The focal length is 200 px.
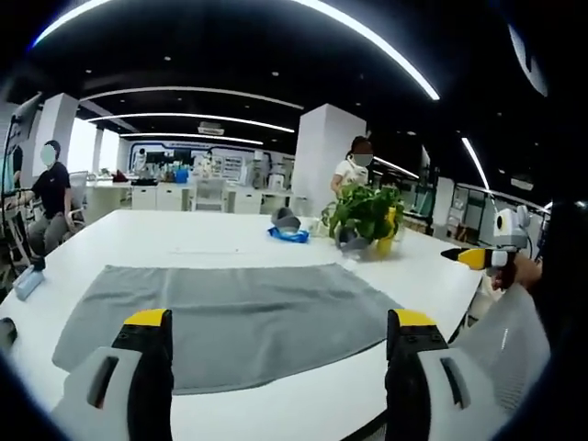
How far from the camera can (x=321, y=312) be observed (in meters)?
0.358

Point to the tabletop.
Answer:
(276,404)

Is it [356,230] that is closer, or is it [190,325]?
[190,325]

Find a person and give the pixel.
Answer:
(48, 197)

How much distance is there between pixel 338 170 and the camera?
1.825 m

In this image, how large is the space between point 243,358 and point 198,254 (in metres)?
0.396

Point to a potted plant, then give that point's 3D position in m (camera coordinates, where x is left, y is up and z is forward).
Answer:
(365, 214), at (-0.319, 0.036, 0.746)

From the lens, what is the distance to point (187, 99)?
341.9 cm

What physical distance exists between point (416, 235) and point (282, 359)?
1557mm

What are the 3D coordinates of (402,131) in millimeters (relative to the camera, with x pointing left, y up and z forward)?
(-2714, 2134, 3580)

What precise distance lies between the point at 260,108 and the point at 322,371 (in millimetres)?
5021

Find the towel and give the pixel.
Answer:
(230, 317)

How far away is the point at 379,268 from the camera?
0.627 meters

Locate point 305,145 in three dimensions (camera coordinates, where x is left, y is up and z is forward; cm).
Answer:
(-39.4, 163.0, 384.9)

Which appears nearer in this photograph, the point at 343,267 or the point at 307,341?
the point at 307,341

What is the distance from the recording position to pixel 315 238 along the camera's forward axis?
90.3 centimetres

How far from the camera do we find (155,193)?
224.2cm

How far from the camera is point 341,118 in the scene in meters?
3.329

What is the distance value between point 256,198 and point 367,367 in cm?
281.4

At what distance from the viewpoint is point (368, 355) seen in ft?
0.809

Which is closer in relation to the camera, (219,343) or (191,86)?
(219,343)
